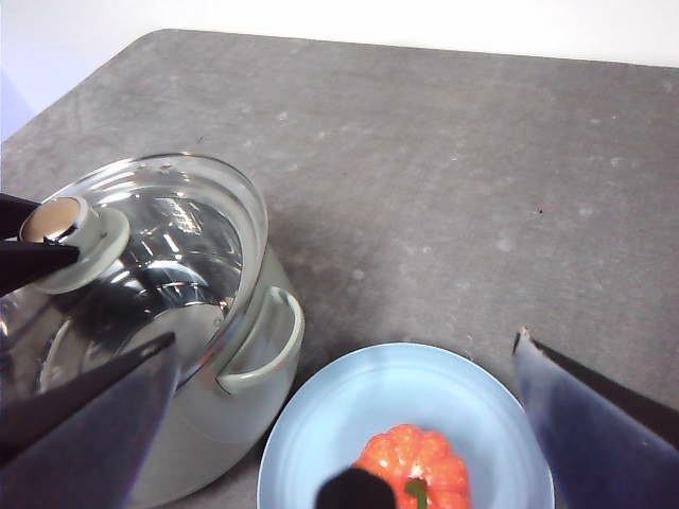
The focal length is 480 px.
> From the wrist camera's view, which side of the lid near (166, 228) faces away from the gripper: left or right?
left
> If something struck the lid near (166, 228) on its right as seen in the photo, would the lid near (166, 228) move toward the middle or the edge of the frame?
the edge
